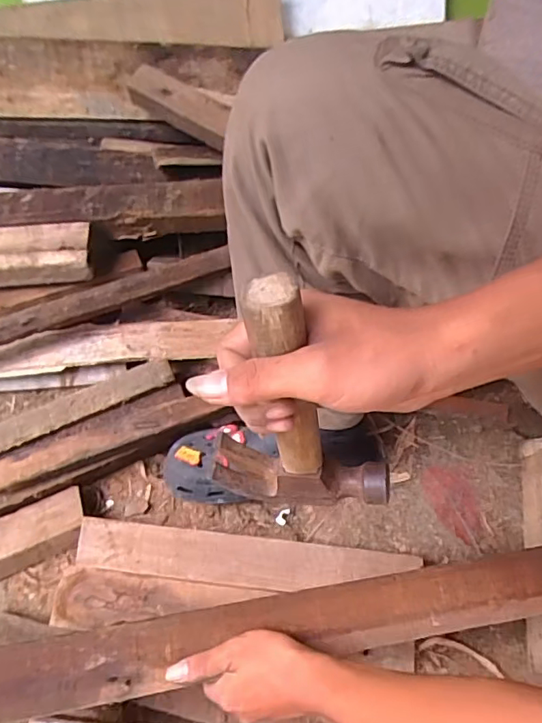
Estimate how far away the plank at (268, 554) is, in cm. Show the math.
Opposite edges: (80, 527), (422, 567)
Real size ≈ 38.7 cm
Apparent size = √((422 - 80)² + (567 - 527)²) = 344 px
Focal length ≈ 540 px
Distance = focal length × real size / apparent size = 540 × 38.7 / 344 = 60.8 cm
